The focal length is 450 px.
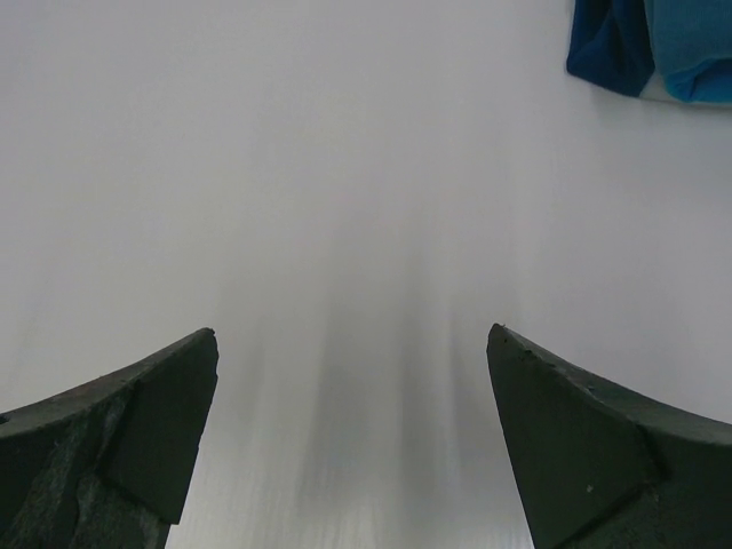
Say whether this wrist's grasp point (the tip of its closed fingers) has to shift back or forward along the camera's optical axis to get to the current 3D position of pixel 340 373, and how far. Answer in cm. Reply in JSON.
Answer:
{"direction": "forward", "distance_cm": 6.9}

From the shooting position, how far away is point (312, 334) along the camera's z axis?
22.7 cm

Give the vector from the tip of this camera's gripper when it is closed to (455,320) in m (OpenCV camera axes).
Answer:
(0.047, 0.000, 0.069)

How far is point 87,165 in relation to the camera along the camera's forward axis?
298 millimetres

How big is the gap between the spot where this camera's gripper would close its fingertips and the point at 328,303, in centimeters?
8.5

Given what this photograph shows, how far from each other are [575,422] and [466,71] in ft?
0.79

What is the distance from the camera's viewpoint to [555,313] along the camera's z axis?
211 mm

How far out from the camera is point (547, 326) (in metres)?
0.21

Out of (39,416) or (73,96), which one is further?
(73,96)

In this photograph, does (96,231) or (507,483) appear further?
(96,231)

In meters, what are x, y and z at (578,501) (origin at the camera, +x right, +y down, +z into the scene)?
(0.043, 0.045, 0.090)

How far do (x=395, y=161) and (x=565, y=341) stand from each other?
133mm

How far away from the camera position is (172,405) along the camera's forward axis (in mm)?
111

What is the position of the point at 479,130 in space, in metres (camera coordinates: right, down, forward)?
(0.065, -0.084, 0.256)

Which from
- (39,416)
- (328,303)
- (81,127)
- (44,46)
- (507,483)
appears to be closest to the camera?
(39,416)

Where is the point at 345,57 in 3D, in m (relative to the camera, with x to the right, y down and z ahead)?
(-0.013, -0.146, 0.295)

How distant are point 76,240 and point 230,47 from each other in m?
0.17

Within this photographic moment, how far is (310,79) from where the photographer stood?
29.3 cm

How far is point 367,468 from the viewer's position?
200mm

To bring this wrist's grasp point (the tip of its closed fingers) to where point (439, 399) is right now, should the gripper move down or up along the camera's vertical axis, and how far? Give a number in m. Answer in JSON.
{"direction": "down", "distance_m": 0.036}

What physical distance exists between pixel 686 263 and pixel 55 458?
0.25m

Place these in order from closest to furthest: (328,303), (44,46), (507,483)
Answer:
(507,483) < (328,303) < (44,46)

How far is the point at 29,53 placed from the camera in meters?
0.35

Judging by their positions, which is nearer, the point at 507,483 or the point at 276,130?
the point at 507,483

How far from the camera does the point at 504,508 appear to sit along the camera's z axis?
185 millimetres

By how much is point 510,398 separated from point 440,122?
0.18 meters

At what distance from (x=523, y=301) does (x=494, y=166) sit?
7.9 cm
